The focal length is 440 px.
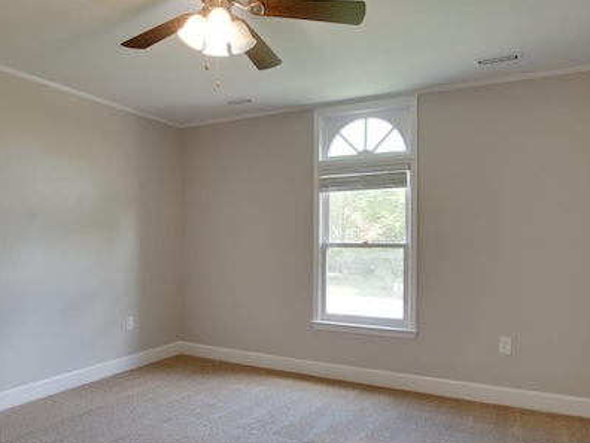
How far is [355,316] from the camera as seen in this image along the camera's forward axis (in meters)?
3.96

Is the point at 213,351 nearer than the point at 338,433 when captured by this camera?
No

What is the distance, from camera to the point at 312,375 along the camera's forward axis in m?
4.05

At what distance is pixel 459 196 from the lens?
353 cm

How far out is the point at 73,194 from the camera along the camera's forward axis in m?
3.85

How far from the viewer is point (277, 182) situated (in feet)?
14.3

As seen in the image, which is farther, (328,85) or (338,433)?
(328,85)

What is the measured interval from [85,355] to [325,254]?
7.65ft

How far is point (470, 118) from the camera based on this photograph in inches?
138

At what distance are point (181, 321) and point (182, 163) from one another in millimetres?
1761

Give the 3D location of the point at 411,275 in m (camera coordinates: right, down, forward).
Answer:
(1.00, 0.46, 3.68)

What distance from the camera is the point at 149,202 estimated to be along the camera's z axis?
4.57 metres

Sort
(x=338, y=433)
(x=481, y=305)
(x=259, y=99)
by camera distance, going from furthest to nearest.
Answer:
(x=259, y=99) → (x=481, y=305) → (x=338, y=433)

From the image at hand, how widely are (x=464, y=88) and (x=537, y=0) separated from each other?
1252mm

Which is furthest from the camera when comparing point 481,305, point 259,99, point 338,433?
point 259,99

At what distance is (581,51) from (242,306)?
353cm

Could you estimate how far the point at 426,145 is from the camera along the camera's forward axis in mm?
3673

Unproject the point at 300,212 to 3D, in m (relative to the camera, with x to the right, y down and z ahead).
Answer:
(0.06, -0.08, 4.22)

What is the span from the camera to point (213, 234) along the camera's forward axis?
471cm

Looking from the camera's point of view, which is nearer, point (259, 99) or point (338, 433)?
point (338, 433)

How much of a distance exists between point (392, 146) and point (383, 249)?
906 millimetres

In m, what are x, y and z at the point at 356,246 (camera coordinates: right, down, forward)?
(0.57, 0.24, 3.99)

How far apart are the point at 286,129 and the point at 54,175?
2.08m
